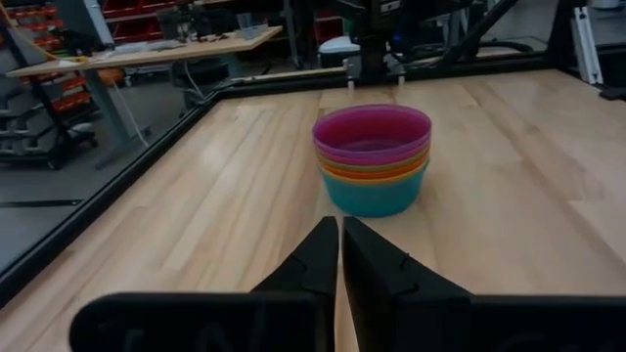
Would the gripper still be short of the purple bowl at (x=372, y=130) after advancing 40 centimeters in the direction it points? no
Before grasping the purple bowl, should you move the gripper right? yes
